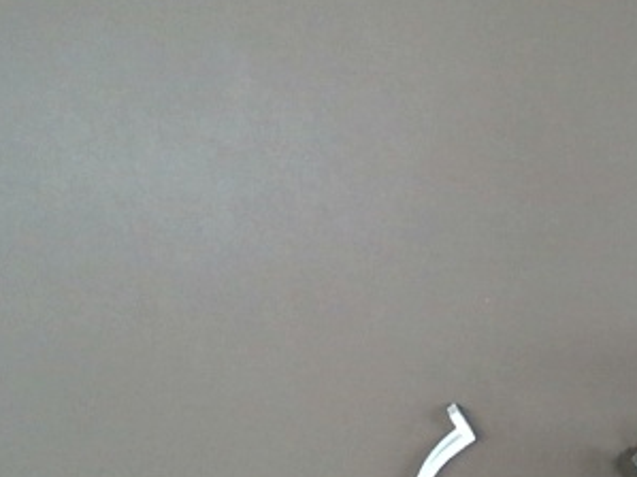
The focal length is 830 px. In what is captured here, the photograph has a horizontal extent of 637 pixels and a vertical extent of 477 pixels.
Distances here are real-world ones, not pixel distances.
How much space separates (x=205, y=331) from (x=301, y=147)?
0.510 feet

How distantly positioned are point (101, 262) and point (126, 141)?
0.093 meters

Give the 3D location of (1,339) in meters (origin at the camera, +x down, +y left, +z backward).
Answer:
(0.078, 0.235, -0.666)

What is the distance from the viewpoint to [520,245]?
60.7 centimetres

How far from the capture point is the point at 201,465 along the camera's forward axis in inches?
25.33

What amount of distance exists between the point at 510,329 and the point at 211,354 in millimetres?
226

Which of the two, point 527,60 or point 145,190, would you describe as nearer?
point 527,60

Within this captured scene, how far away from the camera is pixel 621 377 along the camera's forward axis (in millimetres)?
596

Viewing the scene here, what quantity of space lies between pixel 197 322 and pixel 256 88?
0.593 ft

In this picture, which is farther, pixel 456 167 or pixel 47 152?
pixel 47 152

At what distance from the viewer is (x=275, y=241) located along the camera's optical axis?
635mm

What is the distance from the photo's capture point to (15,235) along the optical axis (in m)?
0.664

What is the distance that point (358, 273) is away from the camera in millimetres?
626

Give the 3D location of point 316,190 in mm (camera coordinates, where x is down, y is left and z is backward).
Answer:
(-35, 0, -630)

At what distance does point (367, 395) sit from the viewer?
62.4cm

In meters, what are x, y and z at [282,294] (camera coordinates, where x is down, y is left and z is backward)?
(0.043, 0.026, -0.634)

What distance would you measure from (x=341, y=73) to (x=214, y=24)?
101 mm

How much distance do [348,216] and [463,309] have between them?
0.111 meters

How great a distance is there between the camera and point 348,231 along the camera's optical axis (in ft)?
2.056

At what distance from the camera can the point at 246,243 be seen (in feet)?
2.094

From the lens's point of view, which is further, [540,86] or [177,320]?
[177,320]
